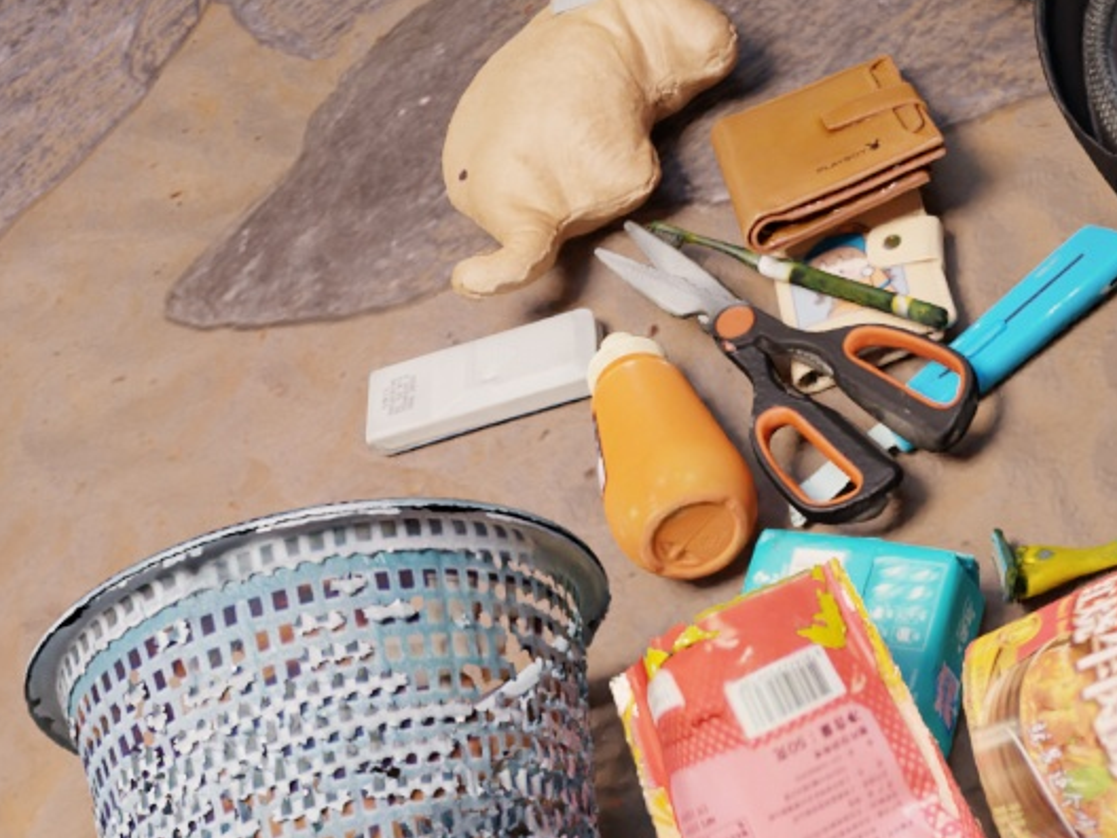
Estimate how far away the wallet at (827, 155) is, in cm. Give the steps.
Opposite edges: (729, 198), (933, 119)
Real size across the line of sight: about 10.9 cm
Apparent size = sqrt((933 - 729)^2 + (198 - 119)^2) = 219 px
Focal length: about 1940 px
Distance from the camera = focal length * real size / apparent size = 1940 * 10.9 / 219 = 96.6 cm
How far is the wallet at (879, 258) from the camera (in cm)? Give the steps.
Opposite edges: (771, 290), (954, 290)
Real size across the line of sight: about 8.8 cm
Apparent size = 954 - 771 = 183 px
Distance from the camera = focal length * real size / apparent size = 1940 * 8.8 / 183 = 93.3 cm
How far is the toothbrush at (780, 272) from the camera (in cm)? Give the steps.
Opposite edges: (643, 224), (951, 325)
Real size across the line of sight: about 15.5 cm
Apparent size = sqrt((951 - 643)^2 + (325 - 224)^2) = 324 px
Distance from the camera = focal length * real size / apparent size = 1940 * 15.5 / 324 = 92.8 cm
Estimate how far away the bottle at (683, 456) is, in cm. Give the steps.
Opposite edges: (646, 336), (678, 581)
Real size across the line of sight: about 11.4 cm
Apparent size = sqrt((678 - 646)^2 + (581 - 336)^2) = 247 px
Distance from the camera = focal length * real size / apparent size = 1940 * 11.4 / 247 = 89.5 cm
